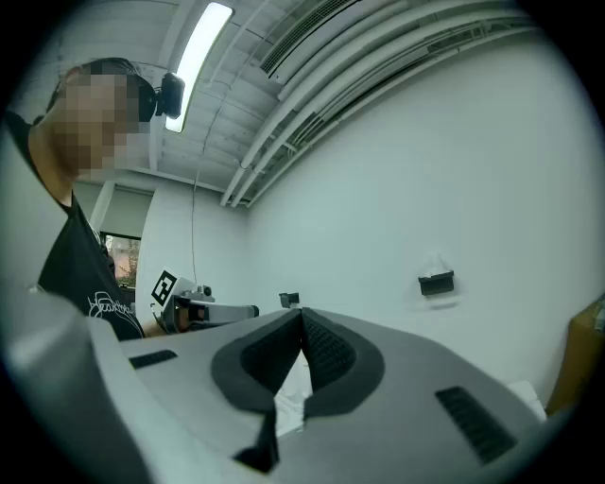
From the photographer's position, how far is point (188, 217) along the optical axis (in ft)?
5.93

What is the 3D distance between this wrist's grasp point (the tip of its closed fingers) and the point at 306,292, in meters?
1.15

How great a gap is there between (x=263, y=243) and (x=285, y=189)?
2.501 ft

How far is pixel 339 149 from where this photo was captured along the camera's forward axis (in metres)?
1.13

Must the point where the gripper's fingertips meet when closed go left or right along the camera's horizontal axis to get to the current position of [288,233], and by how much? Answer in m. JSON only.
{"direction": "left", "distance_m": 0.138}

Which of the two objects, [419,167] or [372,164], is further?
[372,164]

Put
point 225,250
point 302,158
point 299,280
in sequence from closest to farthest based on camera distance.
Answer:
point 299,280, point 302,158, point 225,250

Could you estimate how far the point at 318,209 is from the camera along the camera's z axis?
123.4cm

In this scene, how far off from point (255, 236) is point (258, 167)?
98.8cm

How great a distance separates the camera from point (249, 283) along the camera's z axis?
6.702ft

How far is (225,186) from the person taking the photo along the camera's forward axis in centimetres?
216.4

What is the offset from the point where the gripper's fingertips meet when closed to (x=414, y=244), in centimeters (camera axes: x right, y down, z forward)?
(61.3, -2.7, 55.1)

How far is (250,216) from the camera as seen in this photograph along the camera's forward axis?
2.40 meters

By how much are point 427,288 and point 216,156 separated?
8.501 feet

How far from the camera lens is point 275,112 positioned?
3.334 ft

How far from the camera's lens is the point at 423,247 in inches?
24.33

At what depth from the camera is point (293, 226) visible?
4.774 feet

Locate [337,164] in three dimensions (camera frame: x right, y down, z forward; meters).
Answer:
(0.305, -0.654, 1.130)

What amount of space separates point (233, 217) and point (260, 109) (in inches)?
65.36

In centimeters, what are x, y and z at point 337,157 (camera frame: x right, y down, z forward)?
(31.1, -72.5, 113.8)

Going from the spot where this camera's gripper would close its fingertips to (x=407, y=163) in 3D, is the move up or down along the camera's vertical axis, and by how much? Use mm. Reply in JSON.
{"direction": "up", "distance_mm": 532}

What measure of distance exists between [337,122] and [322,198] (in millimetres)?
746

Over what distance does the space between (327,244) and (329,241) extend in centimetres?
2.8

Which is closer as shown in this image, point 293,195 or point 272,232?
point 293,195

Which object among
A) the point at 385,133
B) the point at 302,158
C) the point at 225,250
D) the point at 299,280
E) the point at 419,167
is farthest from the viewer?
the point at 225,250

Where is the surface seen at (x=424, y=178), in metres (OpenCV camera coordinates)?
(0.702, -0.353, 0.633)

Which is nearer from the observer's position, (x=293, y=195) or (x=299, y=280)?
(x=299, y=280)
